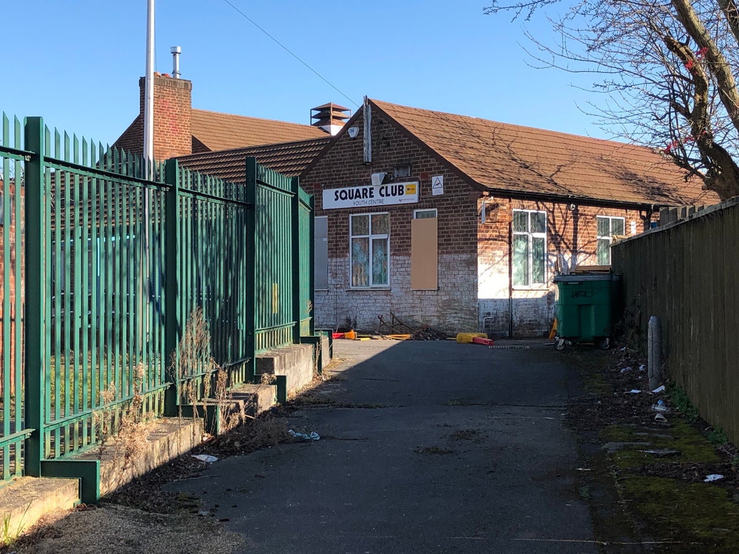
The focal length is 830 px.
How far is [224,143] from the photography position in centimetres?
3152

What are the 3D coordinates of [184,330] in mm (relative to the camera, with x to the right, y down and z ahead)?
(-1659, 479, 7473)

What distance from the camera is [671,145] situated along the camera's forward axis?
40.8 feet

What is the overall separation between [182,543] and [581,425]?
4.87 meters

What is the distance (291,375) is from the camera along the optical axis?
33.6 ft

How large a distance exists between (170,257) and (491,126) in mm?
18299

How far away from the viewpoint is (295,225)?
38.9 feet

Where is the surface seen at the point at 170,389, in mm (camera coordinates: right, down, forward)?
(-1726, 974, 7230)

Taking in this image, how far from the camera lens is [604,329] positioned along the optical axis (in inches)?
610

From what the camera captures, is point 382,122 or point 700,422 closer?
point 700,422

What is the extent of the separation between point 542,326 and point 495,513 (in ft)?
50.6

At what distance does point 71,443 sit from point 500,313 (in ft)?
47.5

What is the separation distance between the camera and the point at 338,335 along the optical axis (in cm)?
2000

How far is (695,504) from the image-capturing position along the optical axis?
17.6 feet

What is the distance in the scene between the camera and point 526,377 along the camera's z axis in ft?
39.8

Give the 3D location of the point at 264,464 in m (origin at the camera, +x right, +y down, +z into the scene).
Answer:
(-0.86, 1.53, 6.81)

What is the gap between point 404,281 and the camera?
20125mm

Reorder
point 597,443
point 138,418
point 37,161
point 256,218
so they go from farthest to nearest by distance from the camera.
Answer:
1. point 256,218
2. point 597,443
3. point 138,418
4. point 37,161

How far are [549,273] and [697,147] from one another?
8260 millimetres

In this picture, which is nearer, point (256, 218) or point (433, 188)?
point (256, 218)

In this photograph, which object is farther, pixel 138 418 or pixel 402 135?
pixel 402 135

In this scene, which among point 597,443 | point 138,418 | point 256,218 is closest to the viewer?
point 138,418

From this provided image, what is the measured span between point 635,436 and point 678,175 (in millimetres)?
21290
